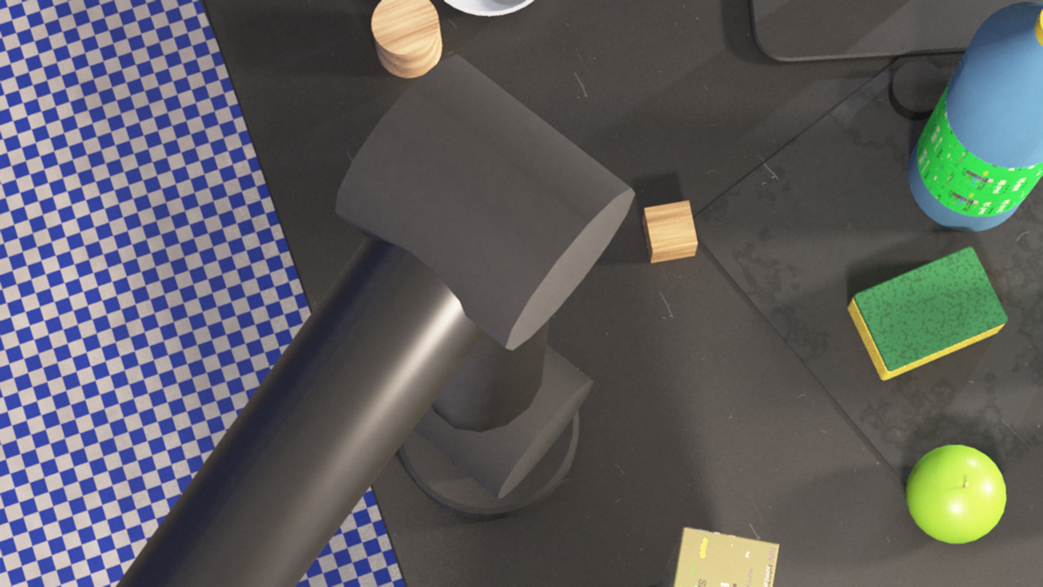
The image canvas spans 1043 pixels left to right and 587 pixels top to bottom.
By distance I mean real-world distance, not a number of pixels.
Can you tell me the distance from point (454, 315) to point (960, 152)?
543 mm

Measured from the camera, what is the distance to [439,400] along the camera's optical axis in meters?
1.327

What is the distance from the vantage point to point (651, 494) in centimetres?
154.2

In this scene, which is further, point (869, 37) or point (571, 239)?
point (869, 37)

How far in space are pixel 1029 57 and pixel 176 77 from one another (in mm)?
1309

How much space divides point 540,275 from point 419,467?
542 millimetres

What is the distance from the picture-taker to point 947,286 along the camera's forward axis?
1.537 metres

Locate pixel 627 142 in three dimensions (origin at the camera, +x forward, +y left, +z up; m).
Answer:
(1.607, -0.079, 0.113)

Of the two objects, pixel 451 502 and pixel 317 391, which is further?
pixel 451 502

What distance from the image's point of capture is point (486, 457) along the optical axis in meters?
1.365

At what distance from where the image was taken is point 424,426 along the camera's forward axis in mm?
1382

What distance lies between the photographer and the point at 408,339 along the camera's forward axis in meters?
1.032

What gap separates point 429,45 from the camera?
5.175 feet

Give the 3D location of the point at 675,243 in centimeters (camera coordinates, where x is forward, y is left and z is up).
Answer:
(155.3, -11.2, 3.6)

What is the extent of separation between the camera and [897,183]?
5.230ft

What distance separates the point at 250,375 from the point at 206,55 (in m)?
0.374

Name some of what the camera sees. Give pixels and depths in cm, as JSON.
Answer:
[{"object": "sponge", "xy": [926, 313], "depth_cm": 153.2}, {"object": "cap", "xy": [917, 90], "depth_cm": 159.1}]

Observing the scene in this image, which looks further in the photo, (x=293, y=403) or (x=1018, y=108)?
(x=1018, y=108)
